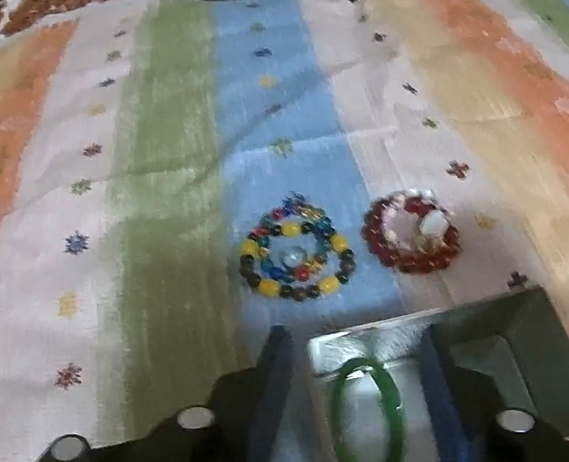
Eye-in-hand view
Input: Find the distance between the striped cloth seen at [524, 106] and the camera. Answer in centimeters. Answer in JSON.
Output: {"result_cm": 39.7}
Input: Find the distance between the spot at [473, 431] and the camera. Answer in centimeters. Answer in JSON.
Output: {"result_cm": 6.9}
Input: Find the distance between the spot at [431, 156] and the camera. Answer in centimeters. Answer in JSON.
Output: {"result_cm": 35.8}
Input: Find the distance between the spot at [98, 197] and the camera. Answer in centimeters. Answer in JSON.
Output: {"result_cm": 35.7}
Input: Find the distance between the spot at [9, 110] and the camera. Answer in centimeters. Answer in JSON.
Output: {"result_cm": 45.8}
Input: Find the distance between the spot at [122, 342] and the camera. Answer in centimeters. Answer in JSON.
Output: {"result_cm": 27.6}
